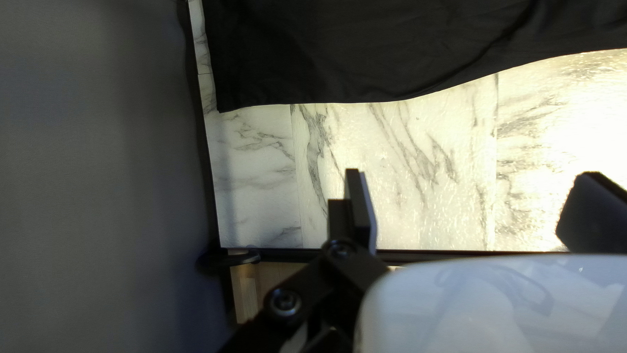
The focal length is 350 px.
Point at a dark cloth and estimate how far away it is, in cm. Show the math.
Location: (301, 50)
Opposite edges: (211, 55), (558, 55)
Size in pixels = 558 - 211 = 347 px
Physical size ≈ 50.7 cm
Distance = focal length × physical size / size in pixels = 350 × 50.7 / 347 = 51.1 cm
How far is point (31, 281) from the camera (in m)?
0.362
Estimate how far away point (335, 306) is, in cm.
10.2
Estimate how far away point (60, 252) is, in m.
0.391
